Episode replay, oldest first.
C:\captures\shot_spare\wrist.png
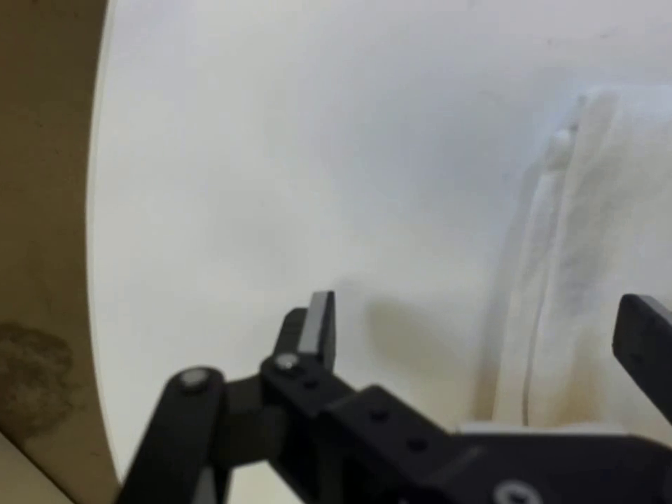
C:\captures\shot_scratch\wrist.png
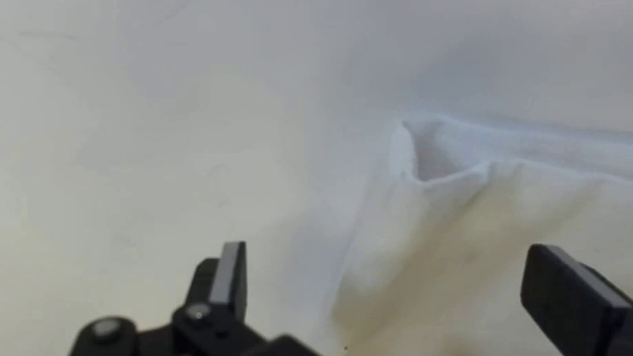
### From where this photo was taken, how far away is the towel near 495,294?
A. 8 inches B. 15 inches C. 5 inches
A

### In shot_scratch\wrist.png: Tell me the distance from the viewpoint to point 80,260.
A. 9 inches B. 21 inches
A

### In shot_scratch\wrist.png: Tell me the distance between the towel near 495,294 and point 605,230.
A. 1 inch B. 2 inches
B

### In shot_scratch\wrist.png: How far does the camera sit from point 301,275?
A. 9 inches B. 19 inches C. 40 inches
A

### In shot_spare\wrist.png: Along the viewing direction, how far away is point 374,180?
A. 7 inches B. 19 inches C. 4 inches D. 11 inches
A

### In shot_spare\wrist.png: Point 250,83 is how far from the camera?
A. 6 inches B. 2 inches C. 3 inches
A

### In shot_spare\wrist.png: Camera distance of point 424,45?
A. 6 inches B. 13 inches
A

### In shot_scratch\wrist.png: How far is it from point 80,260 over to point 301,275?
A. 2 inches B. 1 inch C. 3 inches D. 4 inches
D

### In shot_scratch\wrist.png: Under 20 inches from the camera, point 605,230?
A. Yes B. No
A

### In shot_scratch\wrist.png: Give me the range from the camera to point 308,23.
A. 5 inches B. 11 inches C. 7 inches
C

